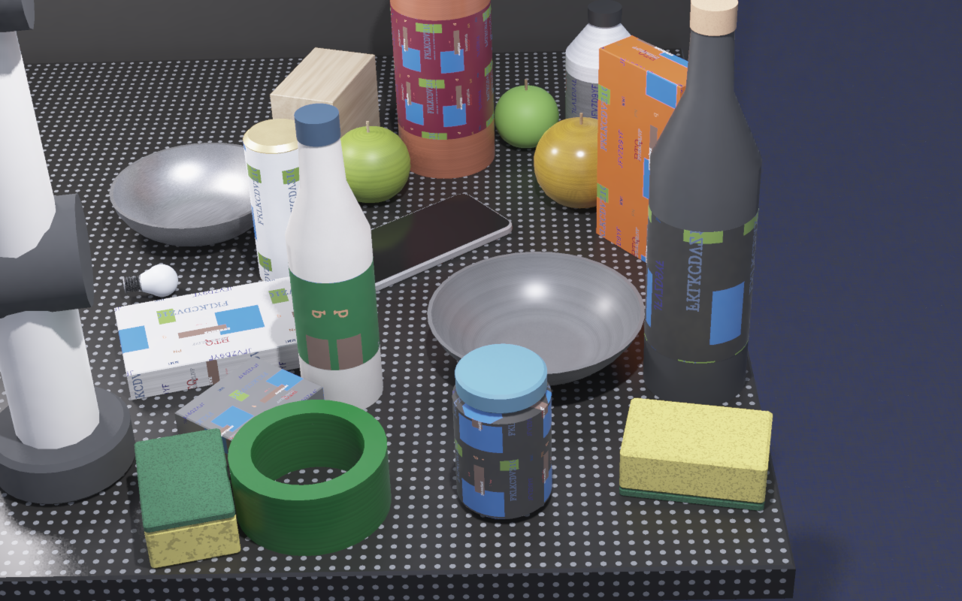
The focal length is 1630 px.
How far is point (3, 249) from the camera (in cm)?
101.7
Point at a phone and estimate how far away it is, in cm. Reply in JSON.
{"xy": [433, 237], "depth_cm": 137.5}
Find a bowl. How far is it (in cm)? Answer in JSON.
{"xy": [186, 194], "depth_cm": 145.0}
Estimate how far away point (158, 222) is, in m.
1.416
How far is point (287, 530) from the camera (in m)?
1.056
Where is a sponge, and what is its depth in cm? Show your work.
Position in the image: (695, 454)
Endpoints: (621, 446), (767, 461)
Apparent size = sqrt((767 - 621)**2 + (461 - 446)**2) = 147 px
Physical size ~ 9.7 cm
Distance = focal length * physical size / apparent size = 1630 * 9.7 / 147 = 107.6 cm
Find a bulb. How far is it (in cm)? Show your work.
Position in the image: (153, 281)
Endpoints: (123, 280), (177, 280)
Apparent size = 177 - 123 = 54 px
Physical size ~ 4.4 cm
Distance = focal length * physical size / apparent size = 1630 * 4.4 / 54 = 132.8 cm
